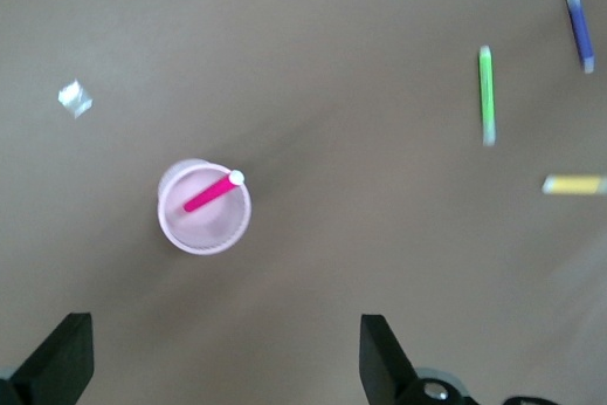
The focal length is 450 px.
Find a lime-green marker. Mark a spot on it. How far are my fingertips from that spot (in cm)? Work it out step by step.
Where the fingertips would meet: pixel (228, 322), depth ≈ 16.4 cm
Lime-green marker: pixel (485, 59), depth ≈ 63.0 cm
Ahead = object depth - fingertip depth = 63.0 - 16.4 = 46.6 cm
Right of the fingertips ≈ 33.0 cm
Down from the fingertips ≈ -19.1 cm
Total distance = sqrt(ahead^2 + right^2 + down^2) = sqrt(46.6^2 + 33.0^2 + (-19.1)^2) = 60.2 cm
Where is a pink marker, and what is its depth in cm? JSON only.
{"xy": [234, 178], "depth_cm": 44.0}
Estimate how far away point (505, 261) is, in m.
0.669
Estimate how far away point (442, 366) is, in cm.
64.9
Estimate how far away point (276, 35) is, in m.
0.556
